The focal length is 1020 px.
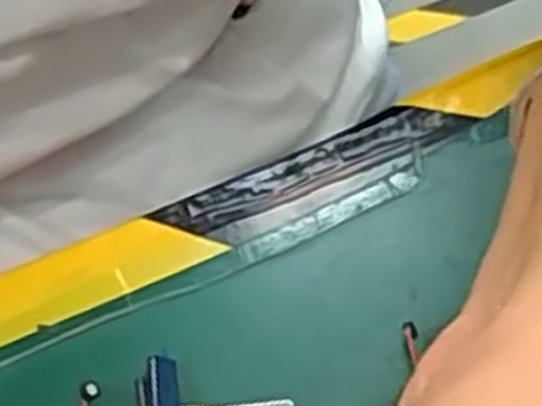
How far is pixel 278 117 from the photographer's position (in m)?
0.39

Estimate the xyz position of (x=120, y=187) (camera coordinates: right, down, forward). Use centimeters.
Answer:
(-5.3, -0.5, 36.1)

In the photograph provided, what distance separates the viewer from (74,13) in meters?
0.28

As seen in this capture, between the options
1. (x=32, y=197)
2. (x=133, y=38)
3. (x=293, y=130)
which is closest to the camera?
(x=133, y=38)

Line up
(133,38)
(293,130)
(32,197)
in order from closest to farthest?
(133,38) → (32,197) → (293,130)

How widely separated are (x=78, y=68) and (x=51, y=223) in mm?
67

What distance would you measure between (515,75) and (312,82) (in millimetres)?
136

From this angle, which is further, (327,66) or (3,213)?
(327,66)

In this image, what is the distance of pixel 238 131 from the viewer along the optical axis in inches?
14.79

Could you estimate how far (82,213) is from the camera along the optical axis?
360 millimetres

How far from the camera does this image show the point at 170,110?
1.205 ft

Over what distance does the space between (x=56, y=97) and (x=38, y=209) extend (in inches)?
2.18

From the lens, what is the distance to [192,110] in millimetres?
371

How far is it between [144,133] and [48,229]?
0.156ft

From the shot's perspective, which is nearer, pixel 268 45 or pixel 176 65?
pixel 176 65

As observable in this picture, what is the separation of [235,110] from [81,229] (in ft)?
0.23

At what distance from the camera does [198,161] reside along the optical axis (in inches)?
14.40

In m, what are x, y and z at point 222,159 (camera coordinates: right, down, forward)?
(-0.018, -0.016, 0.371)

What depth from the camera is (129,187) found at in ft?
1.19

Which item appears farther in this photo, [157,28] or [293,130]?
[293,130]

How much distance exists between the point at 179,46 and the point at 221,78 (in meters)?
0.05

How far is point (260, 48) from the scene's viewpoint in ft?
1.28

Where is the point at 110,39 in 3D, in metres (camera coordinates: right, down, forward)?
(-0.050, -0.051, 0.317)
